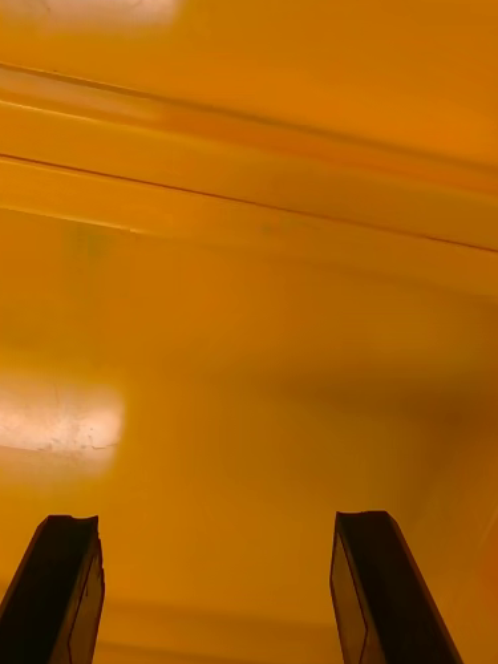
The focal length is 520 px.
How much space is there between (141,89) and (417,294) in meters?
0.141

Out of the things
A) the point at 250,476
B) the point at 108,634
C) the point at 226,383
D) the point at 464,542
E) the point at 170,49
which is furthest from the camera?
the point at 108,634

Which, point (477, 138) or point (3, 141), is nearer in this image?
point (3, 141)

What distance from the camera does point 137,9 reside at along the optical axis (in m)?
0.175

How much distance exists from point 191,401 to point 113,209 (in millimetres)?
125

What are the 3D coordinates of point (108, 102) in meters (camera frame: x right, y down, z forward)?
(-0.049, -0.080, 0.174)

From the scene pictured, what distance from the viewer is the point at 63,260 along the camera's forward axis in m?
0.214

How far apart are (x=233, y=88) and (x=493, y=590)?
0.277m

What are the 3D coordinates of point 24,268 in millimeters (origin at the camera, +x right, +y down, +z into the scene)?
(-95, -27, 215)

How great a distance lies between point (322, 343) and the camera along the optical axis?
0.777 feet

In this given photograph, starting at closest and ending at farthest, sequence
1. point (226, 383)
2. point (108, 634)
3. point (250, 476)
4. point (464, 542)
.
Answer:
1. point (226, 383)
2. point (250, 476)
3. point (464, 542)
4. point (108, 634)

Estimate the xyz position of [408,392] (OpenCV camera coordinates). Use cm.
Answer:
(7.4, 2.8, 25.0)

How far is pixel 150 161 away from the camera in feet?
0.448

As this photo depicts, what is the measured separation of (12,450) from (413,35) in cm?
25.3

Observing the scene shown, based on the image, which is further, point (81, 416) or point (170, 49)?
point (81, 416)

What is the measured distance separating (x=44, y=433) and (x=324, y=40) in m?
0.212

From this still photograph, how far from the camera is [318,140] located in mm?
194

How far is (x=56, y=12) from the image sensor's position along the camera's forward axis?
0.569 ft

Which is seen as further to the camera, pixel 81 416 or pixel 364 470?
pixel 364 470

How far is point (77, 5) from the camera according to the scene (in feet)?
0.567

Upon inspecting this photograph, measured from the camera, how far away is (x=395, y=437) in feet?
0.856

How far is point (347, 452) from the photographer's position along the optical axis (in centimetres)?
26.4

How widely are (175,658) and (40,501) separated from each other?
134 millimetres
